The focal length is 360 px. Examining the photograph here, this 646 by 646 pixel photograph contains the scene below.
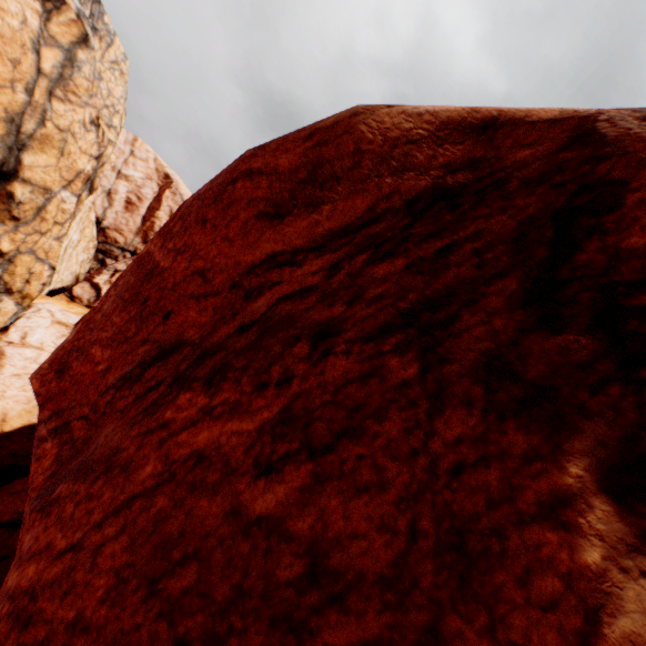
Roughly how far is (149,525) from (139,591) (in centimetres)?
31

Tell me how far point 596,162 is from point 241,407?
9.37 ft

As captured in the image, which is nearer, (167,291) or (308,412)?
(308,412)

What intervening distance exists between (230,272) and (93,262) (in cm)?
3648

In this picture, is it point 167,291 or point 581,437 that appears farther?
point 167,291

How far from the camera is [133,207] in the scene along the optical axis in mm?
35545

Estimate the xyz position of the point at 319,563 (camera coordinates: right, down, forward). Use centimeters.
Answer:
(-2, 105, 157)

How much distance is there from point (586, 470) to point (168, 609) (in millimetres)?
2065

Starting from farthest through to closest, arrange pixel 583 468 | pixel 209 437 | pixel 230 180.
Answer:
pixel 230 180 > pixel 209 437 > pixel 583 468

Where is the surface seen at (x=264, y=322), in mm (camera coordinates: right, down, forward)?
(-413, -8, 2542)

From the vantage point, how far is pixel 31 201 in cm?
1780

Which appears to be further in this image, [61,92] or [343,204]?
[61,92]

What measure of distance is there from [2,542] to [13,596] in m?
18.6

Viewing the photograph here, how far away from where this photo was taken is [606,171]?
2.25 meters

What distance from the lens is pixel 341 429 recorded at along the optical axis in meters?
1.86

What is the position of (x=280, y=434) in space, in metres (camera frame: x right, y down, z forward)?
(-0.24, 0.63, 2.02)

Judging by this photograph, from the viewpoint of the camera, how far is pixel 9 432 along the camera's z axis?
17320 millimetres

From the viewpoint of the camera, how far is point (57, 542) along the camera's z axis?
2.45m

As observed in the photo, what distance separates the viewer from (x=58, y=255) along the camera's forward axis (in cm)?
2058

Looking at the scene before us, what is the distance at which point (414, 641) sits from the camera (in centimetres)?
134

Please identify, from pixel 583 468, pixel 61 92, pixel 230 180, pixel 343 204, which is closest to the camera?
pixel 583 468

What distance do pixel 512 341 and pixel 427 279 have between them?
65 cm

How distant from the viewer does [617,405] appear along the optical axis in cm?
143
